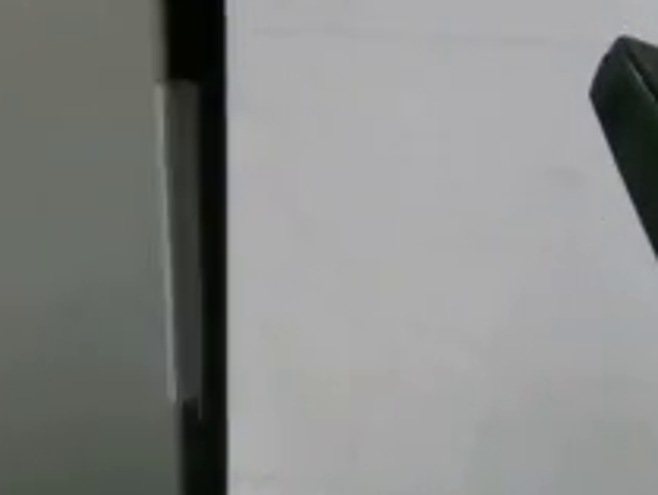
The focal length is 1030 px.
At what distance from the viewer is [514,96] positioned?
3.936 feet

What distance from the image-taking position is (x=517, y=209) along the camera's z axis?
3.452ft

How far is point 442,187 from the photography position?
1.051m

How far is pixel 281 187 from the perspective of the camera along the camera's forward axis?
1018mm

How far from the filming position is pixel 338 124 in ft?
3.637
